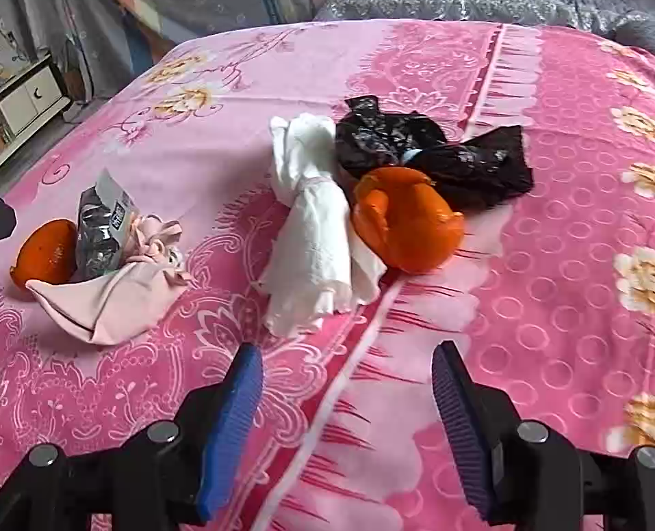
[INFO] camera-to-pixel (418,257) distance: 199 millimetres.
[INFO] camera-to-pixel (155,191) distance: 321 millimetres.
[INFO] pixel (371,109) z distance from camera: 243 millimetres.
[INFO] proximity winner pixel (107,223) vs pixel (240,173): Pixel (107,223).
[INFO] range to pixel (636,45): 734 millimetres.
